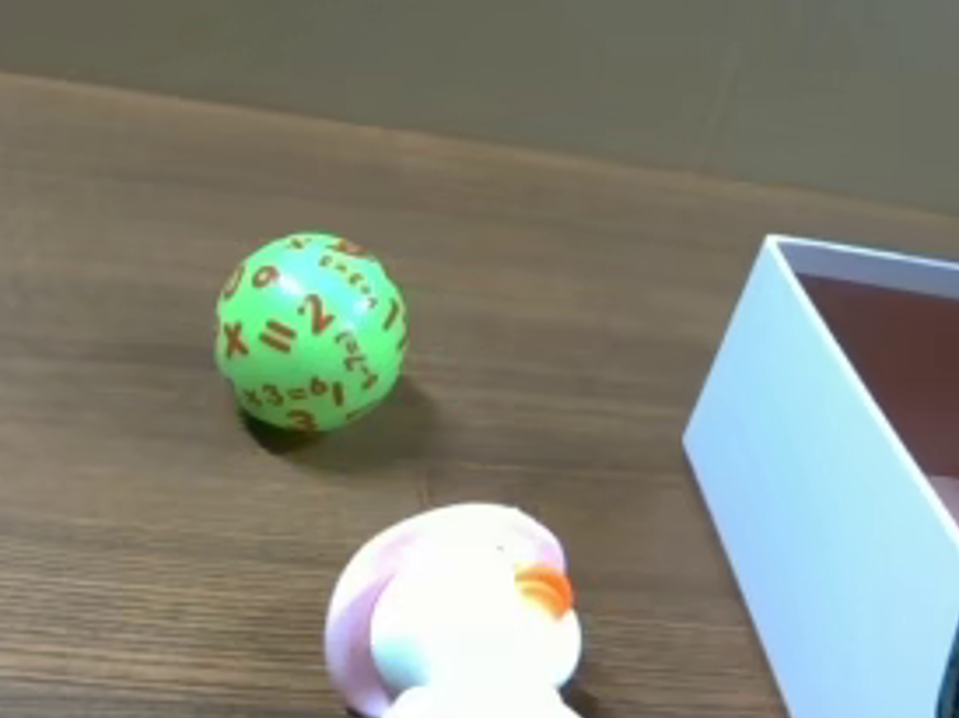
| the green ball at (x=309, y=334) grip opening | 61 millimetres |
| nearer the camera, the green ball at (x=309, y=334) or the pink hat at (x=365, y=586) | the pink hat |
